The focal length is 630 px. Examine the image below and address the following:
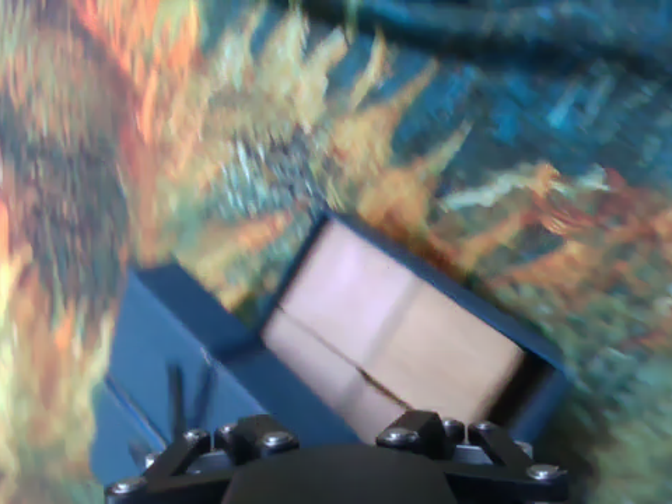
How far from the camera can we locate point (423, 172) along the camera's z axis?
402mm

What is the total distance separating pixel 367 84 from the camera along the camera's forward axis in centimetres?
41.8

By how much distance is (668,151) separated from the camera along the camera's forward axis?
35.5 centimetres

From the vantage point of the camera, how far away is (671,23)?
0.341 m

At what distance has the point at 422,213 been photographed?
40.0 centimetres

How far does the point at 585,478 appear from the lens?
0.360m

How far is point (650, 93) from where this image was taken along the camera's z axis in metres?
0.357

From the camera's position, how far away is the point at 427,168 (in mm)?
401

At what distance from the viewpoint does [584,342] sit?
36.2 centimetres
